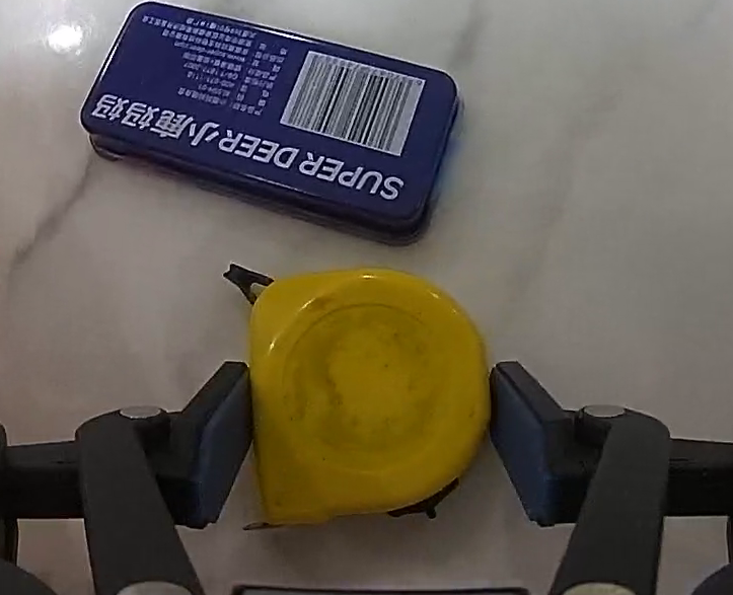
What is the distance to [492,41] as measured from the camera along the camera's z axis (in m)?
0.187

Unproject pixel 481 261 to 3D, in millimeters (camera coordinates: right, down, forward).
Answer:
(27, -8, 175)

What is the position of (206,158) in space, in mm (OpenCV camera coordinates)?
(-37, -32, 170)

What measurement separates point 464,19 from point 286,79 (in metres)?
0.053

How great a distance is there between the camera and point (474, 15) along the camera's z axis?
0.621ft

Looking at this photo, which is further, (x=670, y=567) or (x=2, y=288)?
(x=2, y=288)

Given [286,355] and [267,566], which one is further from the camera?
[267,566]

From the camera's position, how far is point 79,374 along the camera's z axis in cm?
17.5

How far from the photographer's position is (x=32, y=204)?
0.186m

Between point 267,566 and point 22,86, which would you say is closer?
point 267,566

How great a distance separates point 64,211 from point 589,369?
135mm

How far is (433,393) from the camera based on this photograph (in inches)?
5.38

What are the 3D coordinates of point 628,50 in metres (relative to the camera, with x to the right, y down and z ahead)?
(0.069, -0.064, 0.184)

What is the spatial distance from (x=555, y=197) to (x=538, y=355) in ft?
0.126

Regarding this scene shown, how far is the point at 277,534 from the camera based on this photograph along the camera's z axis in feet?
0.538

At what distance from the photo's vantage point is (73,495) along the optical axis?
0.310ft

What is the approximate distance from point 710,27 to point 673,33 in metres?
0.012

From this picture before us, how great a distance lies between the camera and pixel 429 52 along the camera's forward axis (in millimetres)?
188

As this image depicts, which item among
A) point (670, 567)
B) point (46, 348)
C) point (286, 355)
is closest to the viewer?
point (286, 355)

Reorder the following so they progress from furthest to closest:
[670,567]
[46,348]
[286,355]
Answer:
[46,348], [670,567], [286,355]

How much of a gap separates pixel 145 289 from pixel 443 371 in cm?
8.1

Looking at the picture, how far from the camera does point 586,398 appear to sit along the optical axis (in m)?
0.166

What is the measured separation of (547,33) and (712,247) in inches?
2.77
